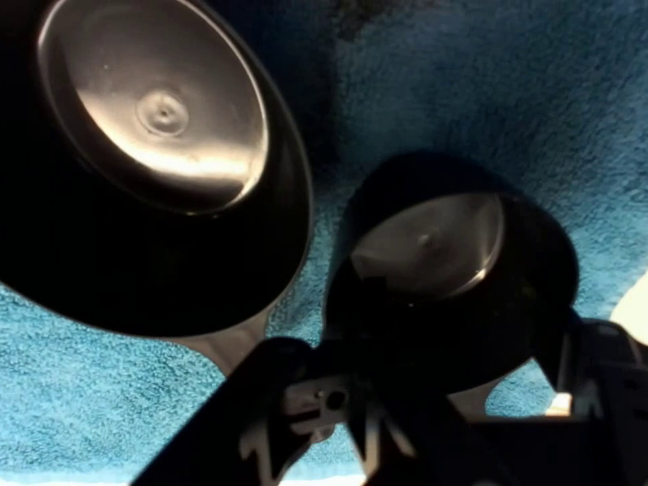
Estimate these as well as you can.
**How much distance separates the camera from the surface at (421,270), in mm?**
188 millimeters

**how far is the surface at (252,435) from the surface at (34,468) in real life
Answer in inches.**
8.4 inches

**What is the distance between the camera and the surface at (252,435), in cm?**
9.2 centimeters

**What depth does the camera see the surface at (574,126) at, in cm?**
15.4 centimeters

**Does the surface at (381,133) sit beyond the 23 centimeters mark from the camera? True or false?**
false

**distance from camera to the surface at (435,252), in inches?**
7.2 inches

